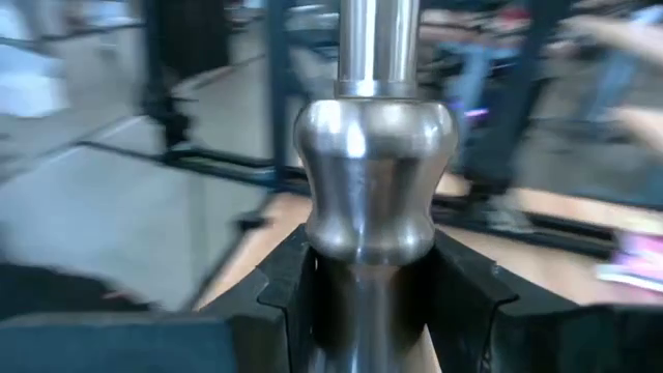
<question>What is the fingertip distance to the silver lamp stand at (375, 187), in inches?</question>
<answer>1.6 in</answer>
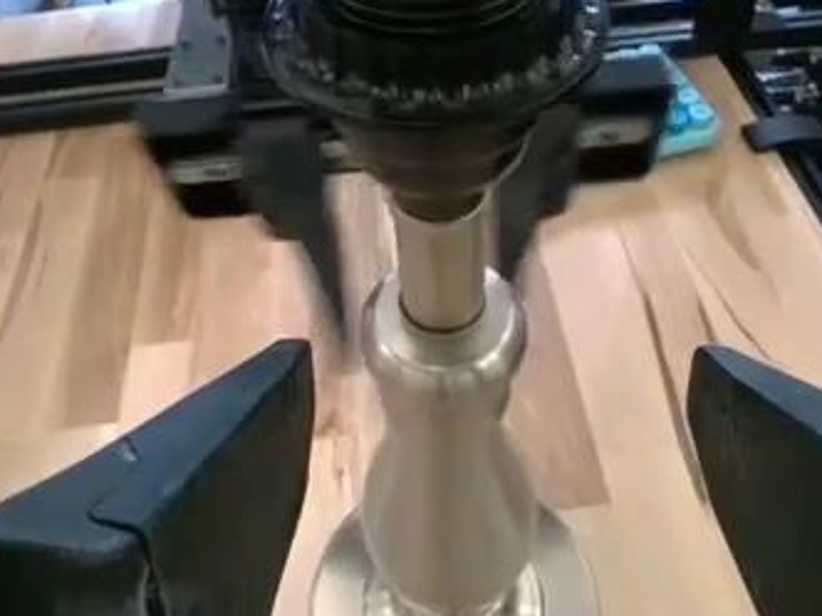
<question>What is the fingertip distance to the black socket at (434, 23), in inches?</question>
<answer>3.1 in</answer>
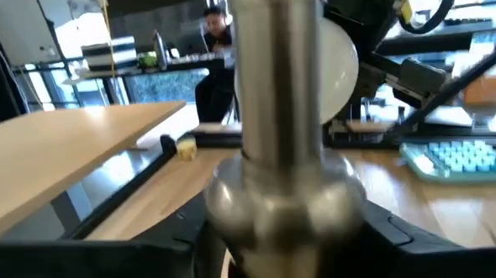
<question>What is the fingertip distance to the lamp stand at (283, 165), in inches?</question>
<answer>1.9 in</answer>
